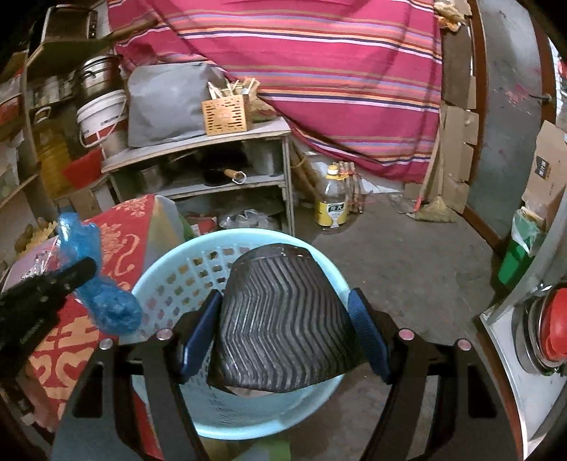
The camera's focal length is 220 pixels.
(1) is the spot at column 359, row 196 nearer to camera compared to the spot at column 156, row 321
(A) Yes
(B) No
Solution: (B) No
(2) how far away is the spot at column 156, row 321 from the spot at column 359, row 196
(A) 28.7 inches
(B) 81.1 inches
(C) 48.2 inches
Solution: (C) 48.2 inches
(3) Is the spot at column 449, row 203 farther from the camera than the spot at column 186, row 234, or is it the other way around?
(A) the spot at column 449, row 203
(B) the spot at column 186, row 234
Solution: (A) the spot at column 449, row 203
